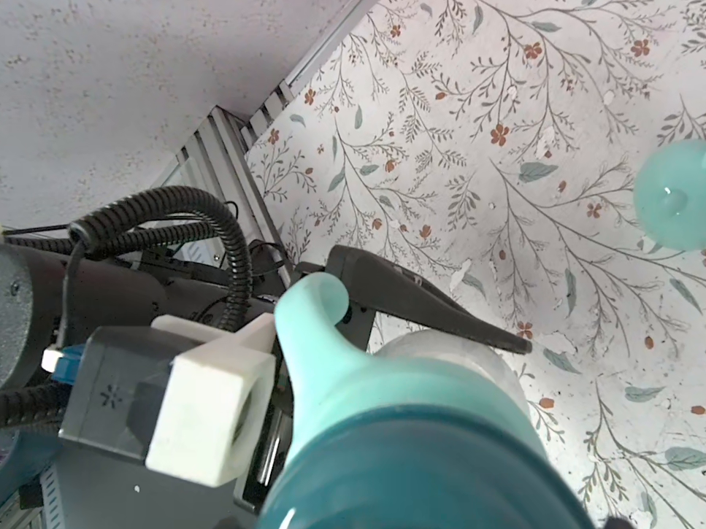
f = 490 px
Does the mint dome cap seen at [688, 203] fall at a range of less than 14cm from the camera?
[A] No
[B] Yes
[A] No

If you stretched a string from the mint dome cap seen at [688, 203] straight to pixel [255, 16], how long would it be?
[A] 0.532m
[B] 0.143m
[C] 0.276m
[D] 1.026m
[A] 0.532m

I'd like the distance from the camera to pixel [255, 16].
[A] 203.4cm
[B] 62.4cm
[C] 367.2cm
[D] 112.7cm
[B] 62.4cm

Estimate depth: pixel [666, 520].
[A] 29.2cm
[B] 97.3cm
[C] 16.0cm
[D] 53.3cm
[A] 29.2cm

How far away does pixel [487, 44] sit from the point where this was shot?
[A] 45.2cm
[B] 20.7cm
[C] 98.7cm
[A] 45.2cm

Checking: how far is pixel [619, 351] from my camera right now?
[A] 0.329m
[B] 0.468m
[A] 0.329m

